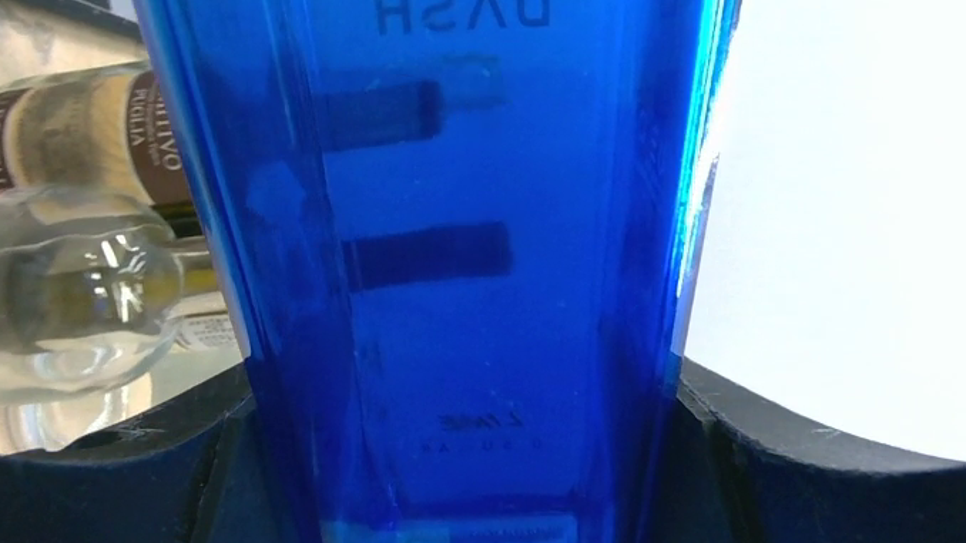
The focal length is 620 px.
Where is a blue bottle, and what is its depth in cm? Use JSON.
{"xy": [465, 382], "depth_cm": 7.9}
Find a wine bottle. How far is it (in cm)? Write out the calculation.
Pixel: (37, 285)
Edges: (29, 188), (48, 400)
Span in pixels = √((48 - 29)² + (400 - 188)²) = 213 px
Actual span ≈ 8.5 cm
Distance = focal length × actual span / span in pixels = 620 × 8.5 / 213 = 24.7 cm
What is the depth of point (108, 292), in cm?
24.1
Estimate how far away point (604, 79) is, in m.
0.06
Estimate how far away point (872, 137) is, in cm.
61.8
